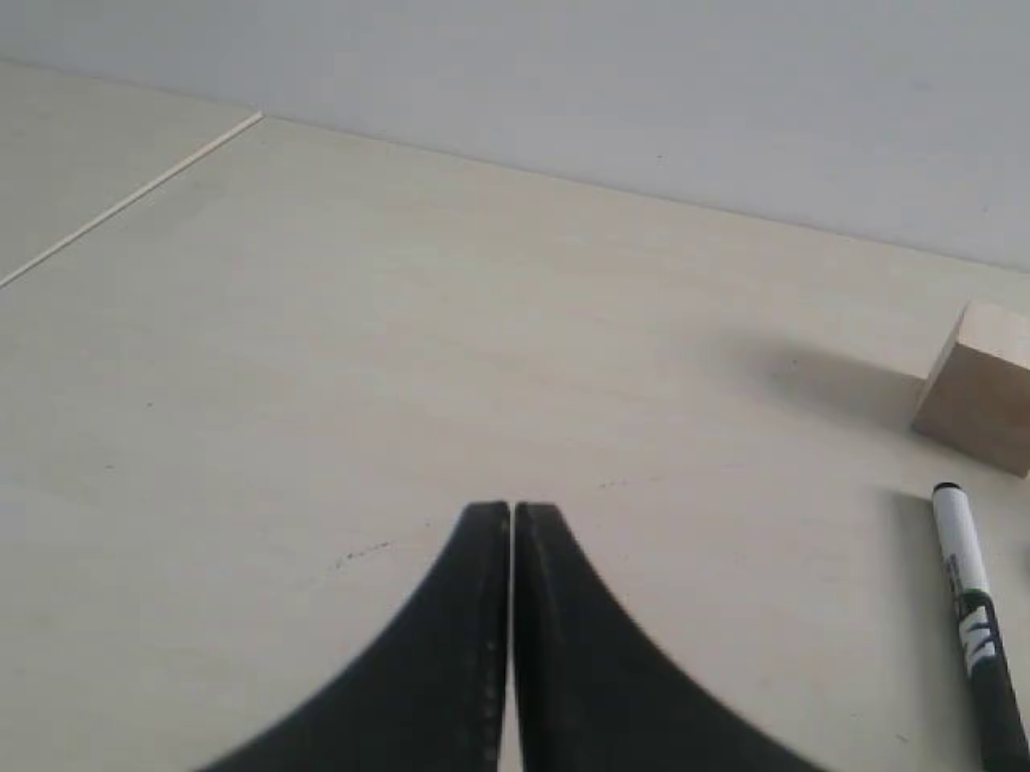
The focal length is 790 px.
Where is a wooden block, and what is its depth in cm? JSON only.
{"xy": [974, 401], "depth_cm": 42.0}
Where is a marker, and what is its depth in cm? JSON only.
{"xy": [985, 687], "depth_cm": 30.0}
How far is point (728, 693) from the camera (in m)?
0.298
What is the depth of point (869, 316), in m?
0.546
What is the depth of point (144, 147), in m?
0.619
